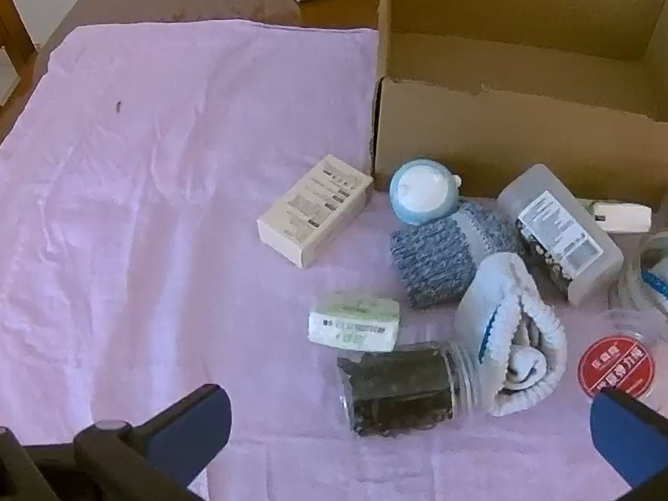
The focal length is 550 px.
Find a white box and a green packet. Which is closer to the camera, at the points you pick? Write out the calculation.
White box: at (315, 221), depth: about 35.8 cm
Green packet: at (355, 321), depth: about 28.4 cm
Compare the depths: 28.4 < 35.8
Closer to the camera: green packet
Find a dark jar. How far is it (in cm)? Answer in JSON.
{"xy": [404, 388], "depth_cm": 28.5}
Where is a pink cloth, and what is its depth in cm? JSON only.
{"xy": [122, 206], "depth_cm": 37.3}
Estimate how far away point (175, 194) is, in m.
0.385
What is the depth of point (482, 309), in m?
0.313
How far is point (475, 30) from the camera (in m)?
0.516
